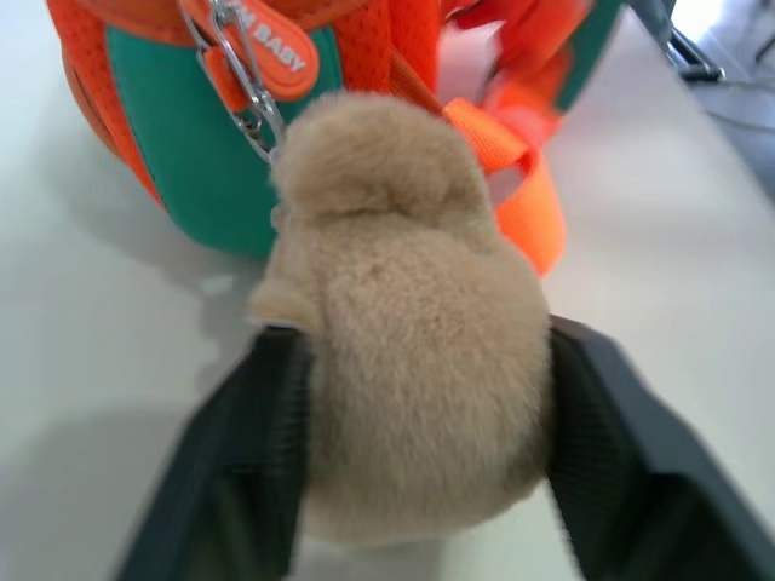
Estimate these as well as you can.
The real-world width of the tan plush toy near <418, 305> is close to 4.3 centimetres.
The longest visible dimension of the tan plush toy near <418, 305> is 7.9 centimetres.
From the lens, the tan plush toy near <418, 305> is about 7.8 centimetres away.
